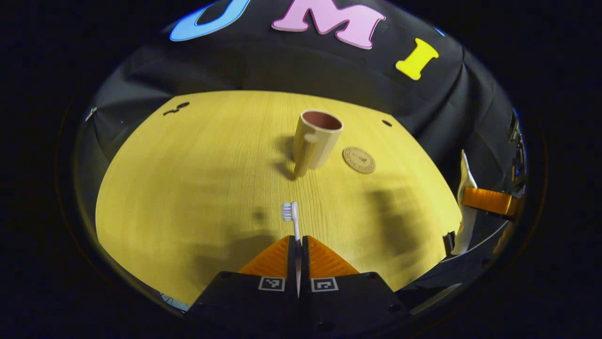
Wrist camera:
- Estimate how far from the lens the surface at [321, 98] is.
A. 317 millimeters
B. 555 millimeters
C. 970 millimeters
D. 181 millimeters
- B
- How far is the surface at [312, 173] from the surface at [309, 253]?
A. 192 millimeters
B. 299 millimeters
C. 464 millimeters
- A
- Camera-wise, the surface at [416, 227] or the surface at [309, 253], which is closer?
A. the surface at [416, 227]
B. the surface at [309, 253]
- B
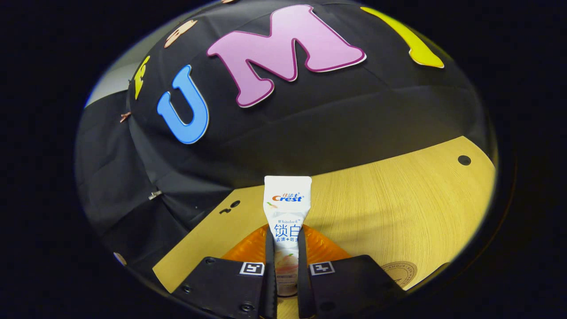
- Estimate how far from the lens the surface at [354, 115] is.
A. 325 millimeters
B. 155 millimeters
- A
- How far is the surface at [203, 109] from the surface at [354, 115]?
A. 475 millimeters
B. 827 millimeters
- A
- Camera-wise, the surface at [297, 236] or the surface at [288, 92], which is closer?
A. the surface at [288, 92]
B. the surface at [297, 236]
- B
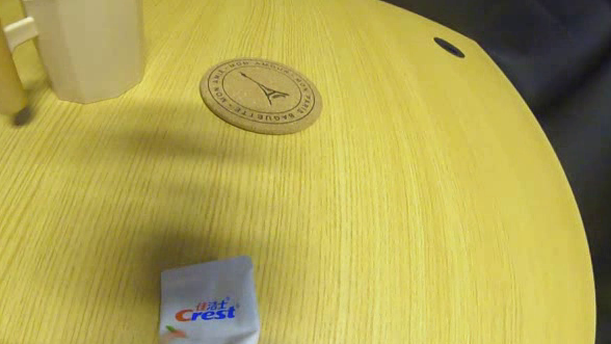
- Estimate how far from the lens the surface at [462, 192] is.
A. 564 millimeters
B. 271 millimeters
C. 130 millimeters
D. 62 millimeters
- B
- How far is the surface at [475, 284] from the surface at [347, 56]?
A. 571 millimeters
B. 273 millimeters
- B
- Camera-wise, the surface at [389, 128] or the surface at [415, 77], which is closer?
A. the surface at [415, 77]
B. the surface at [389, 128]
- B
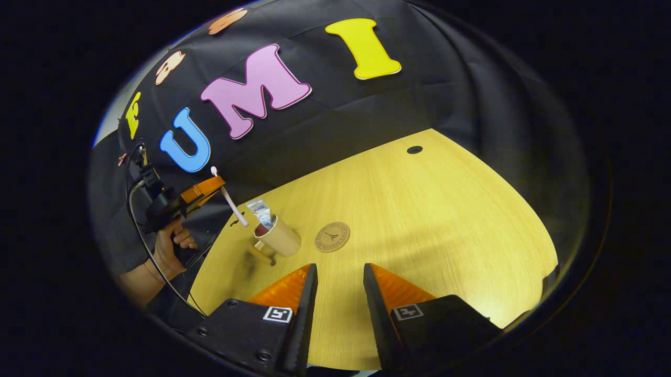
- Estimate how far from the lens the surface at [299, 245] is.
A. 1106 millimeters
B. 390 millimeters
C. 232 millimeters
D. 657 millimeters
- B
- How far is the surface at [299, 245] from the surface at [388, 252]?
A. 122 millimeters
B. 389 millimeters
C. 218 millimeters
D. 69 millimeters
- C
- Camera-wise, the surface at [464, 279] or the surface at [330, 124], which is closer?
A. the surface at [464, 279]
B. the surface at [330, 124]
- A
